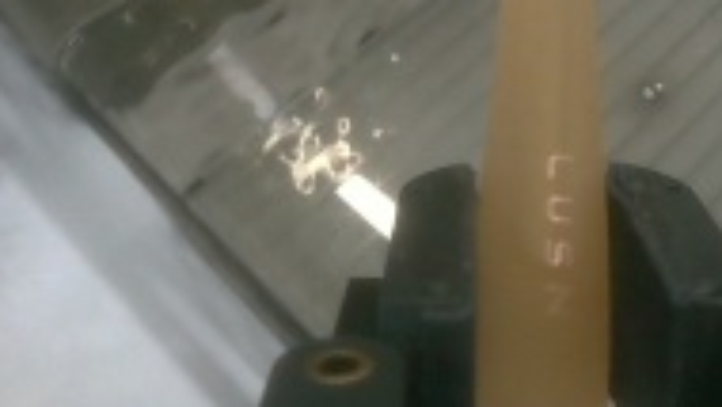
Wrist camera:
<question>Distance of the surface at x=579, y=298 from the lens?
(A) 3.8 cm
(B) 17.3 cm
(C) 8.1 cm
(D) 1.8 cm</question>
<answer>(C) 8.1 cm</answer>
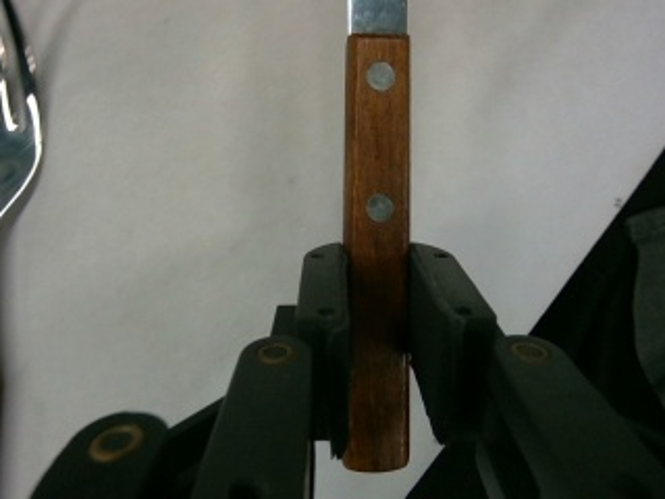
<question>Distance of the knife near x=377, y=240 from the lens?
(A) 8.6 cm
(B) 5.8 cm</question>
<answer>(A) 8.6 cm</answer>
